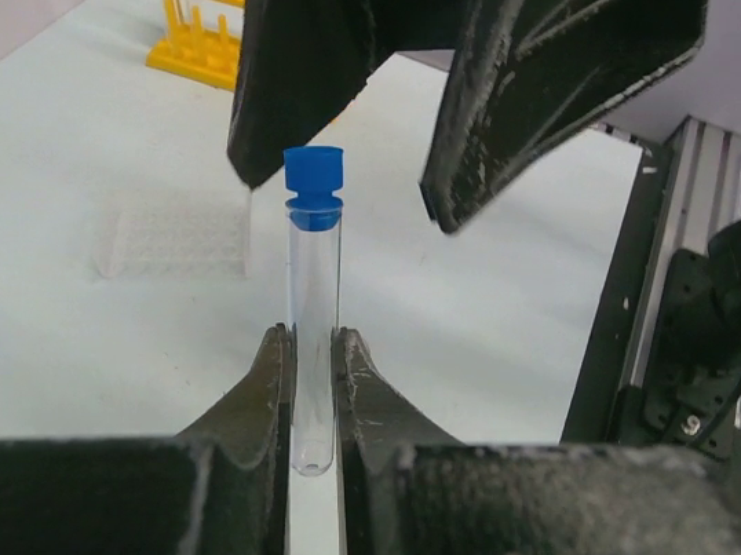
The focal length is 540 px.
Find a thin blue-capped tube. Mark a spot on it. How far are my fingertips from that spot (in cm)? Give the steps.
Where the fingertips would meet: at (320, 343), depth ~ 14.9 cm
Thin blue-capped tube: at (314, 168), depth ~ 11.9 cm
Ahead = object depth - fingertip depth = 11.9 - 14.9 = -3.0 cm
Right of the fingertips ~ -0.1 cm
Down from the fingertips ~ -4.2 cm
Straight-line distance = sqrt(ahead**2 + right**2 + down**2) = sqrt((-3.0)**2 + (-0.1)**2 + (-4.2)**2) = 5.2 cm
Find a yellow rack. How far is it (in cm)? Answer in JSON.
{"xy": [201, 54], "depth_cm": 62.2}
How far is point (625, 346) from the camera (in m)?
0.482
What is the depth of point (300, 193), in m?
0.121
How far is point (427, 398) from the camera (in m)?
0.438
